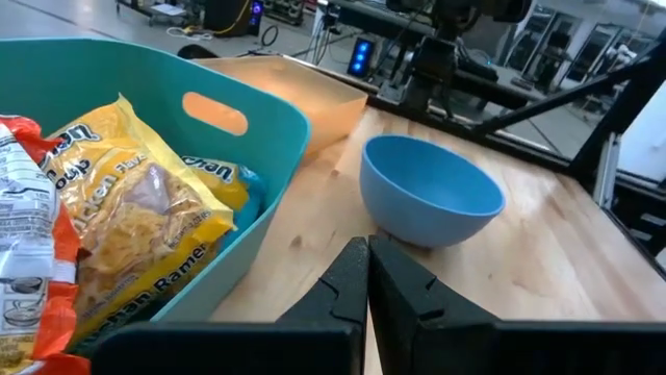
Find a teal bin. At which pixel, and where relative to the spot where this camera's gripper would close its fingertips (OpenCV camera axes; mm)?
[255,146], offset (-73, -54, 155)

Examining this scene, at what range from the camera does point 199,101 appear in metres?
0.270

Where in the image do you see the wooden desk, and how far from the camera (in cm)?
[541, 281], 35.7 cm

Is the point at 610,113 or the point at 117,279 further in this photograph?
the point at 610,113

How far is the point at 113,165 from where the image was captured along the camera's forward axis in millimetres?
190

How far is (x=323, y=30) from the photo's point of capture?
1.250 metres

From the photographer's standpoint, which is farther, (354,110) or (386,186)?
(354,110)

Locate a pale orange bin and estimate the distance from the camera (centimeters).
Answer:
(286, 89), 60.0 centimeters

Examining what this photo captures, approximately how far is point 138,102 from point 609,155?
760 mm

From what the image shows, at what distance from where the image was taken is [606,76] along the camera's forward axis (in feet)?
1.984

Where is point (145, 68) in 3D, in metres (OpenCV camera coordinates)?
(-0.150, -0.096, 0.263)

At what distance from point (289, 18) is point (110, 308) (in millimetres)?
5679

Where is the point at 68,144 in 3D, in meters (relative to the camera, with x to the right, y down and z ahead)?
(-0.154, -0.027, 0.191)

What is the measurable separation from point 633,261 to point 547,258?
159 millimetres

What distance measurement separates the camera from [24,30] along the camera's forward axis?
2.587 metres

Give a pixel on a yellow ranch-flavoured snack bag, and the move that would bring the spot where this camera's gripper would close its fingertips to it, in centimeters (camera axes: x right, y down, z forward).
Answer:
(141, 214), offset (-11.6, -0.6, 7.2)

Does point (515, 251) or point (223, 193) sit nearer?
point (223, 193)

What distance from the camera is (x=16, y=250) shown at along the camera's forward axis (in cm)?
10.5

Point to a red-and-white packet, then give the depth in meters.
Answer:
(26, 240), 0.107 meters

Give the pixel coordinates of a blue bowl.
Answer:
[432, 193]

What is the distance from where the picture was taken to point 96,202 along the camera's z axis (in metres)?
0.178

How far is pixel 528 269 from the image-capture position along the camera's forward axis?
369 mm

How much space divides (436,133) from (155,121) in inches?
21.16
